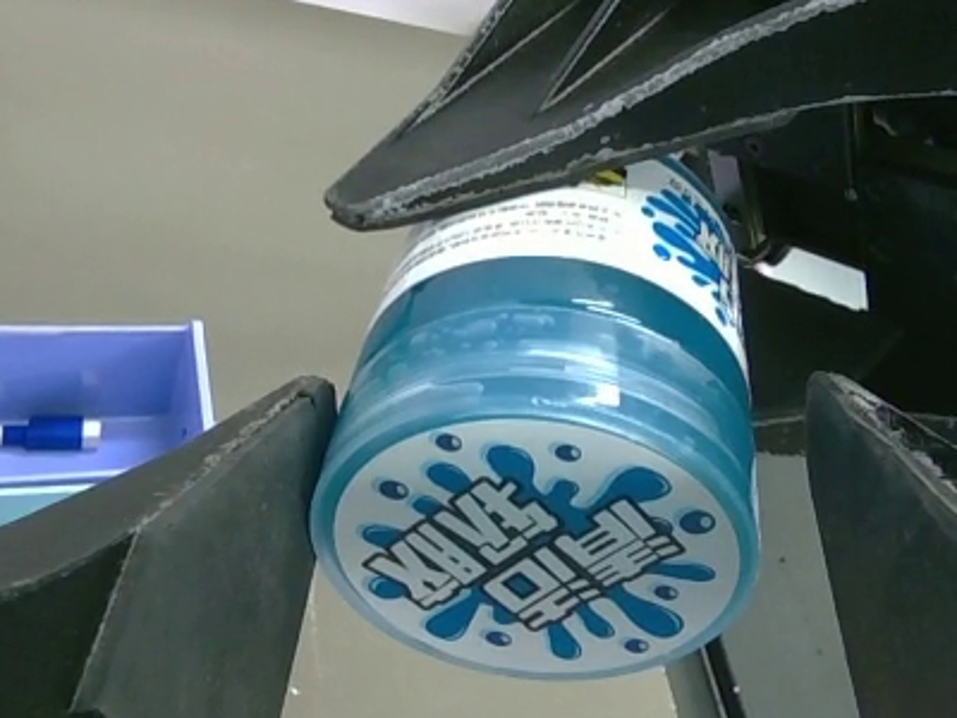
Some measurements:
### Looking at the picture, what's the actual width of the blue tin near (534,501)?
Options: 5.8 cm | 2.5 cm | 3.8 cm
5.8 cm

